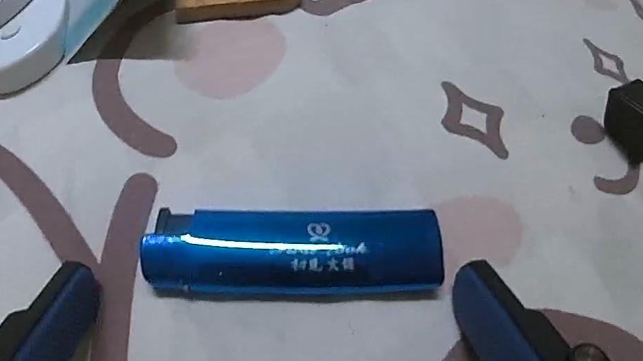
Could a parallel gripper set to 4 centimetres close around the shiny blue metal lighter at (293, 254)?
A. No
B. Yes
B.
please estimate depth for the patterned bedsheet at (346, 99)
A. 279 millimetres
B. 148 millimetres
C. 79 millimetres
B.
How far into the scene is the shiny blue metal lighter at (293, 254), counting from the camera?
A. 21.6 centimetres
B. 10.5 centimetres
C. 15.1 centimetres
B.
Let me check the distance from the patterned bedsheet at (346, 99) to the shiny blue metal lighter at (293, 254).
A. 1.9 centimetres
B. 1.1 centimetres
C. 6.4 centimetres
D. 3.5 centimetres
C.
